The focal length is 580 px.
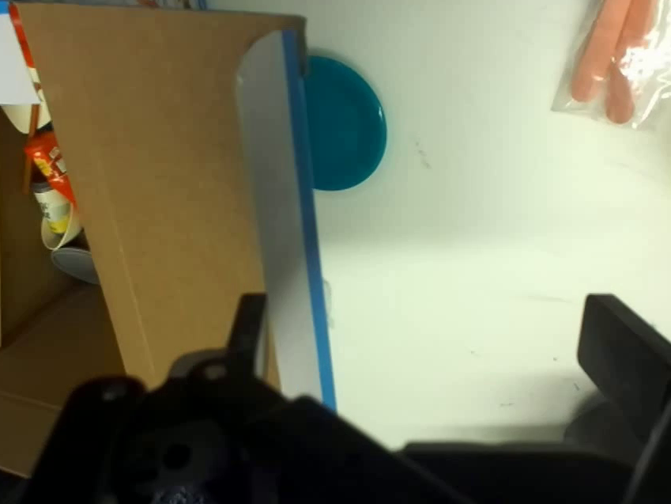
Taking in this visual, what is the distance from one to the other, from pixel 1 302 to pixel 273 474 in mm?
471

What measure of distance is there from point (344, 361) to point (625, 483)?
1.467 ft

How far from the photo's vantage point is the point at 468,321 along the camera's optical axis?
46.1 centimetres

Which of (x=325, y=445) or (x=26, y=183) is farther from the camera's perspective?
(x=26, y=183)

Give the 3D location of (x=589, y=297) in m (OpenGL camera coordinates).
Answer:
(0.068, -0.012, -0.159)

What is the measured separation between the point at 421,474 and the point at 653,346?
7.7 cm

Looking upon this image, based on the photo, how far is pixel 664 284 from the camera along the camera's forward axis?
38.9 centimetres

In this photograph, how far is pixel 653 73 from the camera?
1.036 feet

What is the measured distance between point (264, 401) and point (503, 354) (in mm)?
394

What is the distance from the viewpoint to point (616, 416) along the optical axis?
433 millimetres

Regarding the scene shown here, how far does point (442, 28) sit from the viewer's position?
14.01 inches

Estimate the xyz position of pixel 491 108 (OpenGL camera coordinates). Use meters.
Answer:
(0.098, 0.091, -0.370)

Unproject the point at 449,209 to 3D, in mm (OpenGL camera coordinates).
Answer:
(81, 31, -416)

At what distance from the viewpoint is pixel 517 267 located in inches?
16.57

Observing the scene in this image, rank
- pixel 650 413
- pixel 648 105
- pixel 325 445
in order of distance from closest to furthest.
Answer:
pixel 325 445
pixel 650 413
pixel 648 105

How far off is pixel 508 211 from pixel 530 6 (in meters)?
0.13

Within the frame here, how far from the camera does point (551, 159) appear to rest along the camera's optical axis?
14.68 inches

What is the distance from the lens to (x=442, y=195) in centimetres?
41.3

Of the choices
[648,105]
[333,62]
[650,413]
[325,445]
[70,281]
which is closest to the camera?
[325,445]

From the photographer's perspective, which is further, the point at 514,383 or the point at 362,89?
the point at 514,383

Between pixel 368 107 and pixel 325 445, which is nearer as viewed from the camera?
pixel 325 445

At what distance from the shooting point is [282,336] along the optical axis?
18.2 centimetres

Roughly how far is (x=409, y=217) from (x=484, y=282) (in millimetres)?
74
